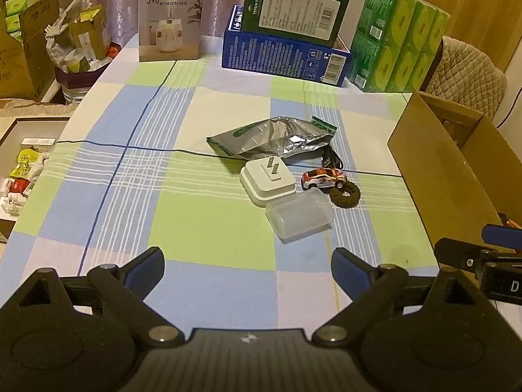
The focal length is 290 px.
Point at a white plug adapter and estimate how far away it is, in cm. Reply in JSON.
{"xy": [267, 179], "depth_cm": 37.1}
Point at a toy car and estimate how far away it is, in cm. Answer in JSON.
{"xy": [321, 178], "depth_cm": 39.2}
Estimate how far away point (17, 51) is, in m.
0.725
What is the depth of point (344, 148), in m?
0.481
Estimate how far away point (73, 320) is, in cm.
5.7
